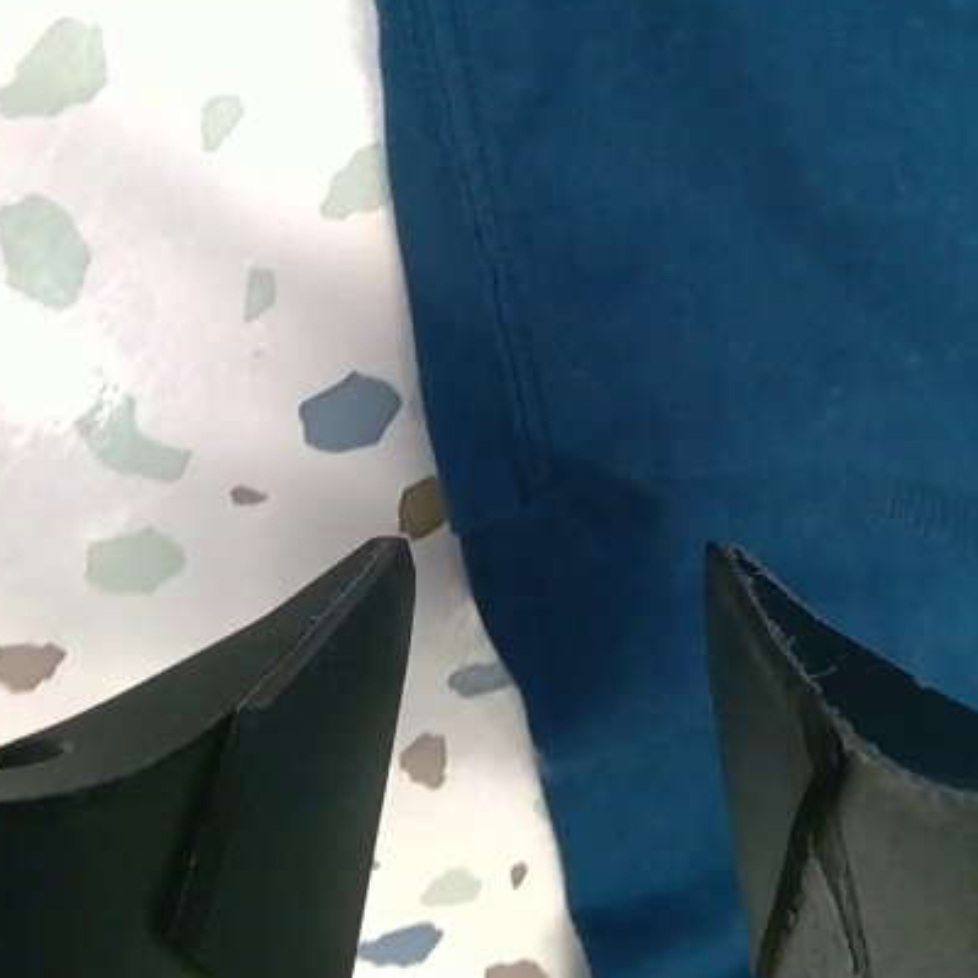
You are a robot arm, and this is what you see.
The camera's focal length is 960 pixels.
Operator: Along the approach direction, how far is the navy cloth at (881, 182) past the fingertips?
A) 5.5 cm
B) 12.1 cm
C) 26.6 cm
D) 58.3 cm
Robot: A
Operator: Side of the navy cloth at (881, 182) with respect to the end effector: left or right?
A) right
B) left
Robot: A
